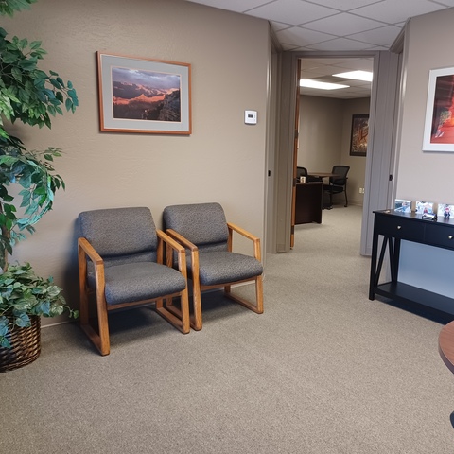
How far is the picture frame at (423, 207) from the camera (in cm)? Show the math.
Opposite edges: (415, 207), (433, 207)
Real span ≈ 15.0 cm
Apparent span = 433 - 415 = 18 px
Focal length ≈ 440 px
Depth = focal length · real span / apparent span = 440 · 15.0 / 18 = 366.7 cm
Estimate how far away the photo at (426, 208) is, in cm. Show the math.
Opposite edges: (415, 207), (433, 207)
Real span ≈ 15.0 cm
Apparent span = 433 - 415 = 18 px
Depth = focal length · real span / apparent span = 440 · 15.0 / 18 = 366.7 cm
